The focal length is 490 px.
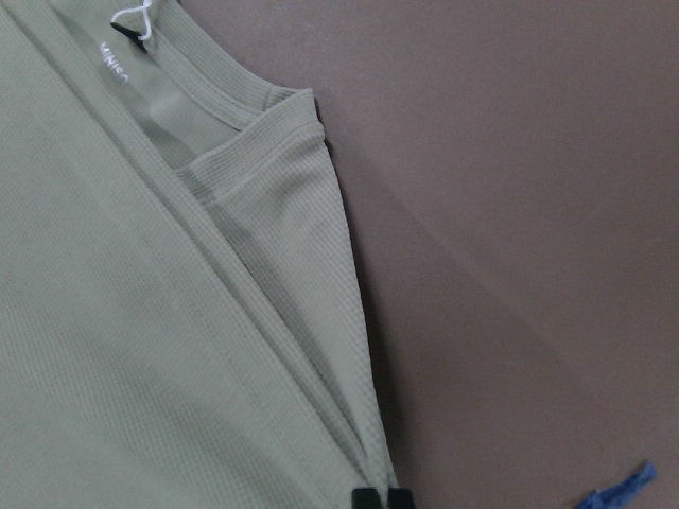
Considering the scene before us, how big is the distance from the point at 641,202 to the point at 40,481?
0.277 m

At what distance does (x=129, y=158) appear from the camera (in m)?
0.227

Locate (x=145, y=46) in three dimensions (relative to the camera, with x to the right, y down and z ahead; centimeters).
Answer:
(-9.3, -9.9, 23.4)

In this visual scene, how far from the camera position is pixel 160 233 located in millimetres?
218

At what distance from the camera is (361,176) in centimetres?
21.1

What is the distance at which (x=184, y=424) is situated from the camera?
199mm

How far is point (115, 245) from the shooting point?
0.223 metres

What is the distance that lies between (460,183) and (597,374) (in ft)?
0.299

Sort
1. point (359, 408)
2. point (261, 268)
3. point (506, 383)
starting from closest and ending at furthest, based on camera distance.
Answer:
point (359, 408)
point (506, 383)
point (261, 268)

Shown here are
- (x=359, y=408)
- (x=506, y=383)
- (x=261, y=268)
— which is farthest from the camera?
(x=261, y=268)

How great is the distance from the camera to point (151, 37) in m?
0.234

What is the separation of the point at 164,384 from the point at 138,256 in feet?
0.189

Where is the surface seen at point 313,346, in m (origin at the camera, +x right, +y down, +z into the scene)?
(-0.011, 0.038, 0.199)

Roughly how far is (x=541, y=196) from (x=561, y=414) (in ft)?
0.280

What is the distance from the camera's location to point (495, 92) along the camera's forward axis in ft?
0.678

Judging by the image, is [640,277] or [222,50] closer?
[640,277]

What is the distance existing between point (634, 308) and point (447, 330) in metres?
0.072

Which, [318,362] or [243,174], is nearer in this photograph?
[318,362]

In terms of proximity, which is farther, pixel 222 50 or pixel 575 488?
pixel 222 50

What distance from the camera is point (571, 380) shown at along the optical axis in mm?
189

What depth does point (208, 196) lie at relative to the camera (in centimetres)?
22.1

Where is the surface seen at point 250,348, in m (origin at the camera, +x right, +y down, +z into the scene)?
(-0.036, 0.039, 0.198)

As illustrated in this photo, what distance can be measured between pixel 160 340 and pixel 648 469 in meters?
0.200
